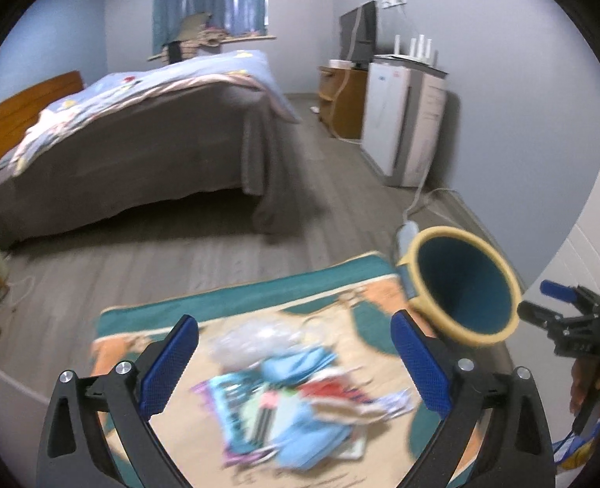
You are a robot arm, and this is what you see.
Q1. If I'm looking through this camera, how far away is the patterned rug seen at <255, 295>?
A1. About 336 mm.

Q2. Point <358, 45> is further than point <158, 252> by how much?
A2. About 321 mm.

Q3. Tell me the distance from the viewpoint to point <250, 380>.
A3. About 244 mm.

Q4. Estimate the true distance between the patterned rug seen at <255, 295> and point <158, 252>.
A4. About 567 mm.

Q5. How distant is point <213, 235> from point <367, 214>?
A5. About 567 mm.

Q6. I want to know how far point <367, 214> is from the camera.
A6. About 888 mm.

